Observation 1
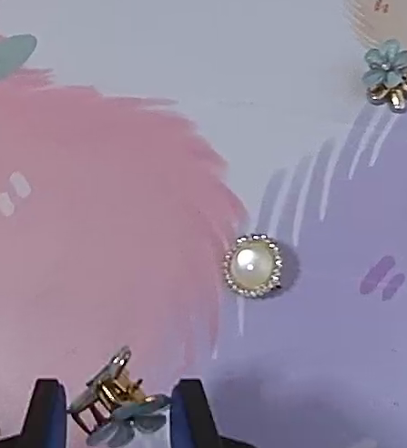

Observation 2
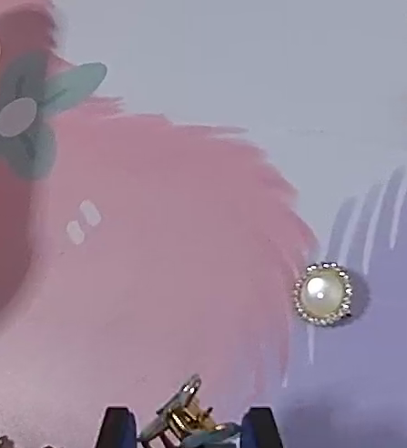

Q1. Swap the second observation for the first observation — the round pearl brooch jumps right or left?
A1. left

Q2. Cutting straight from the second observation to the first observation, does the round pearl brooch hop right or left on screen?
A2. left

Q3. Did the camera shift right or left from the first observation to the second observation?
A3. left

